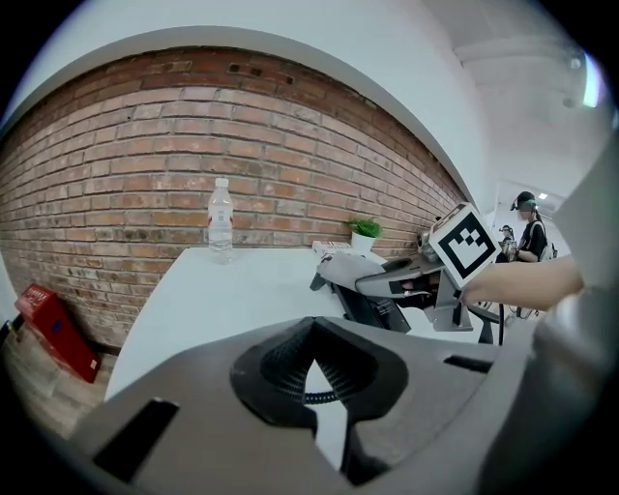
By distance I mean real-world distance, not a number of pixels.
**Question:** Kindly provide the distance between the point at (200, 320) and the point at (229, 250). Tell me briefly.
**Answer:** approx 21.9cm

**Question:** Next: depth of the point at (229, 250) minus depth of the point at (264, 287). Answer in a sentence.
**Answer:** I'd say 5.4cm.

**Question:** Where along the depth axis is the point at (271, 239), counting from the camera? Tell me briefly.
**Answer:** 54.0cm or so.

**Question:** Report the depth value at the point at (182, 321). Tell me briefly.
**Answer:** Roughly 18.3cm from the viewpoint.

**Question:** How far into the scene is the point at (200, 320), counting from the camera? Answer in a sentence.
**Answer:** The camera is 19.8cm from the point at (200, 320).

